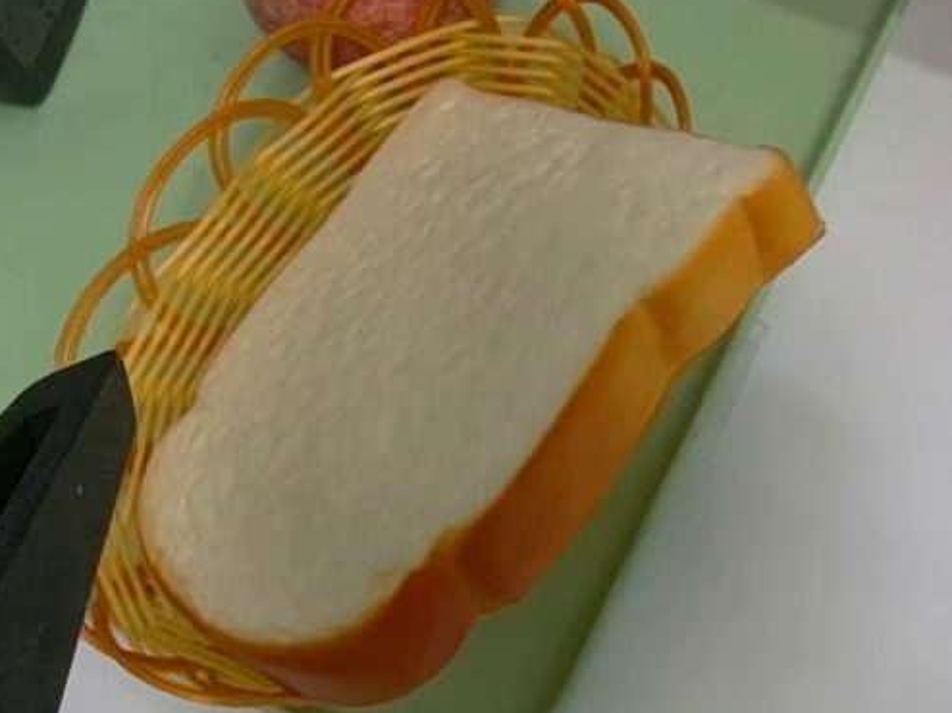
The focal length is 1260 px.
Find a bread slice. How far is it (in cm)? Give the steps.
Position in the image: (550, 247)
Edges: (228, 648), (650, 130)
Size in the image = √((650 − 228)² + (648 − 130)²) = 668 px
Physical size ≈ 12.8 cm
Distance = focal length × physical size / size in the image = 1260 × 12.8 / 668 = 24.1 cm
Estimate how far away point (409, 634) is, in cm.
22.0
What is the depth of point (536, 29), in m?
0.295
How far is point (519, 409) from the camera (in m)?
0.224
